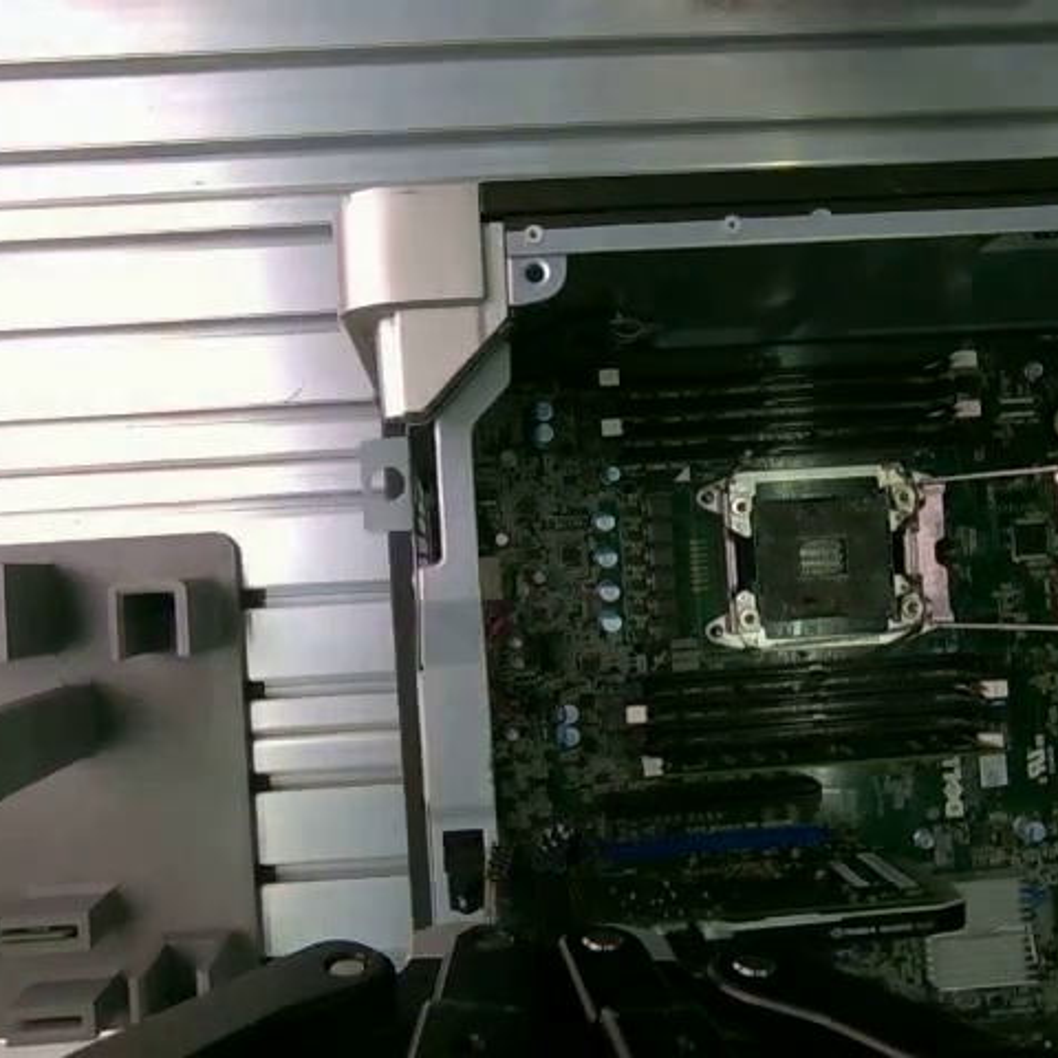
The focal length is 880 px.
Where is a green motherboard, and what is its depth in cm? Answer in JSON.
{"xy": [858, 728], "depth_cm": 36.2}
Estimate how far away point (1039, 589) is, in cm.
37.1
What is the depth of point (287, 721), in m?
0.379
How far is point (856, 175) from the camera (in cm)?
21.8
